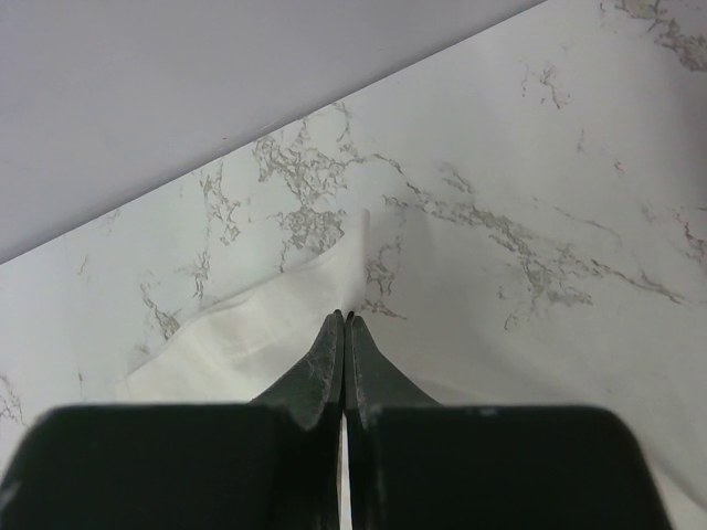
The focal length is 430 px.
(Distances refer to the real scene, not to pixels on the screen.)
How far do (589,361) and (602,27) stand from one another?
0.439 ft

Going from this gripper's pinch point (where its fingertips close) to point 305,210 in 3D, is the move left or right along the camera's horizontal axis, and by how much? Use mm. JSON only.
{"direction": "left", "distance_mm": 20}

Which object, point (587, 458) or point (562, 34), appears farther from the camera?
point (562, 34)

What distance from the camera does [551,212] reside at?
0.171 m

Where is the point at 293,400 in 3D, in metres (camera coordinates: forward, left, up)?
(0.080, 0.011, -0.025)

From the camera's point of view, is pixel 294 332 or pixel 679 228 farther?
pixel 294 332

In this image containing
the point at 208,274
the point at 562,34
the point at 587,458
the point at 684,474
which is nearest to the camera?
the point at 587,458

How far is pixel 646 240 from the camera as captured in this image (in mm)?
158

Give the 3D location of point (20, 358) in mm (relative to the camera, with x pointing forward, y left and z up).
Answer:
(271, 210, -59)

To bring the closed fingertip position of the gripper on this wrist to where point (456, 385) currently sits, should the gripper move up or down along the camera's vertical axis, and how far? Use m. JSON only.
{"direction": "down", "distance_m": 0.028}

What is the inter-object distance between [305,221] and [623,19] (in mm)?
157

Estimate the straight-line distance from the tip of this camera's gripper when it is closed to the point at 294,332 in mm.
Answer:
60

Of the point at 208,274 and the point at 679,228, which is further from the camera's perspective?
the point at 208,274

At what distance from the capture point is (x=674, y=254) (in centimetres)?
15.4

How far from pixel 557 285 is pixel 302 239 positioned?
0.374ft

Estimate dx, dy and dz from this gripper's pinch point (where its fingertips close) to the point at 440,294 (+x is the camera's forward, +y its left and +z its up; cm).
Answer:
(3.3, -3.9, 0.9)

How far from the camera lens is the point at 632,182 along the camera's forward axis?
0.531ft

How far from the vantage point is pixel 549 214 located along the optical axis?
17.1 centimetres

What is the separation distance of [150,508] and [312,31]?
0.582 feet

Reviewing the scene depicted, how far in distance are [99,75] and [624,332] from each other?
0.721 ft

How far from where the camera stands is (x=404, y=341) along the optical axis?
0.185m

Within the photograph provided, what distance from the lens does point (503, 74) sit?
0.185 m

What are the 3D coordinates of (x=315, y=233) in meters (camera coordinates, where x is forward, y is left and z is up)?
(0.207, 0.017, 0.016)

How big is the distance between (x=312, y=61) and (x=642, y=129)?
13.5 centimetres

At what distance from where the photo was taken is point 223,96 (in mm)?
194

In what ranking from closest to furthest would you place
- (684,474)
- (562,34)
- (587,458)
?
(587,458) → (684,474) → (562,34)

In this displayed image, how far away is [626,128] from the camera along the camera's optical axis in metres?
0.165
